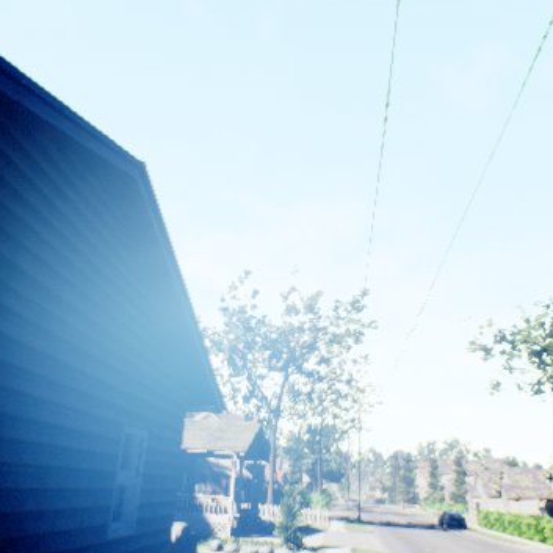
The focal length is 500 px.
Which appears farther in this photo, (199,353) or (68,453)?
(199,353)

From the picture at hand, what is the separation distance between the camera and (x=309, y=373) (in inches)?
1653

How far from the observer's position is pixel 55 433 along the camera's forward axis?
18.2 feet

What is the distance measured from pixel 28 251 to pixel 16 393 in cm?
146

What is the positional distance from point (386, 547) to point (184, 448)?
40.5 feet

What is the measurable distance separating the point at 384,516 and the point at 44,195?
6678 cm

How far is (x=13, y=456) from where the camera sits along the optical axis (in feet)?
15.7

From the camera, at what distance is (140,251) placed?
25.7 feet

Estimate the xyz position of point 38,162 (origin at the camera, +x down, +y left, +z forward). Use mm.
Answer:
(-1188, 2537, 5355)

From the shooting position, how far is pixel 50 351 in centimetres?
549

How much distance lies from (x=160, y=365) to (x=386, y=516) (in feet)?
207

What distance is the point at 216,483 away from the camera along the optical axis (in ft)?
156

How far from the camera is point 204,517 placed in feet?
87.0

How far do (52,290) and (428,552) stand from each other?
1061 inches

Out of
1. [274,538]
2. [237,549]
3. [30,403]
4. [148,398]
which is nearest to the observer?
[30,403]

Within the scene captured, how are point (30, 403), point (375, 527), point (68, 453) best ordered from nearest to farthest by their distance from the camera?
point (30, 403) → point (68, 453) → point (375, 527)

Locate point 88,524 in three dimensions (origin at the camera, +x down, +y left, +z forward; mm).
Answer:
(3247, 2466, 6237)

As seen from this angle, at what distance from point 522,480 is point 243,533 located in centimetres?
5852

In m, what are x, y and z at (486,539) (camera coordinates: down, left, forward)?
(20.12, -15.87, 37.07)

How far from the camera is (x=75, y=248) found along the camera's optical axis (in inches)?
239

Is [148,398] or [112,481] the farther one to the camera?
[148,398]

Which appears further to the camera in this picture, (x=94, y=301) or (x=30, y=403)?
(x=94, y=301)

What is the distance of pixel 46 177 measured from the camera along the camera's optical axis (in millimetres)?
5489
